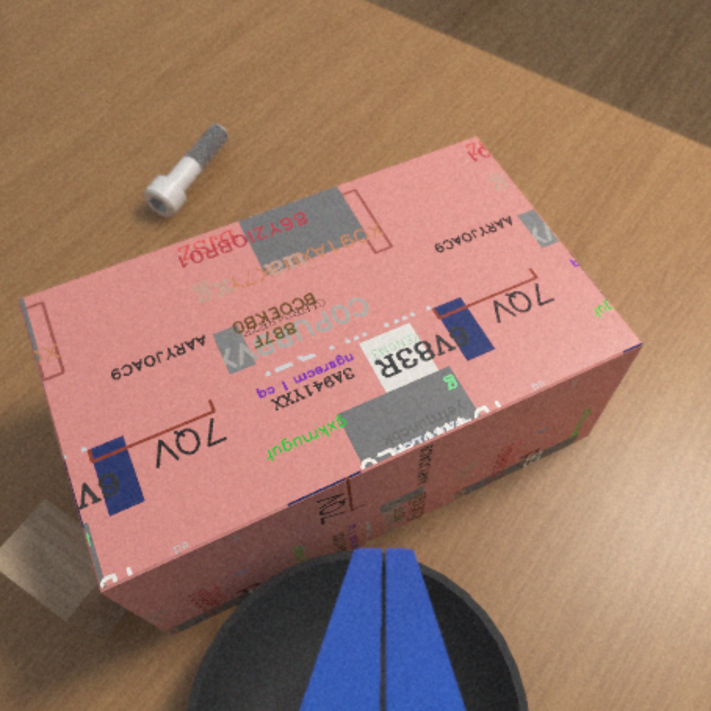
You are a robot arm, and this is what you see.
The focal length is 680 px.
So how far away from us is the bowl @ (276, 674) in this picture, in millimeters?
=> 246mm
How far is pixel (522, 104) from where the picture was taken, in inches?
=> 16.2in
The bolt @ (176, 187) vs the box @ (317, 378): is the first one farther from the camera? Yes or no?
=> yes
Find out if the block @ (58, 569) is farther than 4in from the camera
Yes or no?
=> yes
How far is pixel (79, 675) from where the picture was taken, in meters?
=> 0.255m
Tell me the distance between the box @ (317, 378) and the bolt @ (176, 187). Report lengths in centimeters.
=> 18.3cm
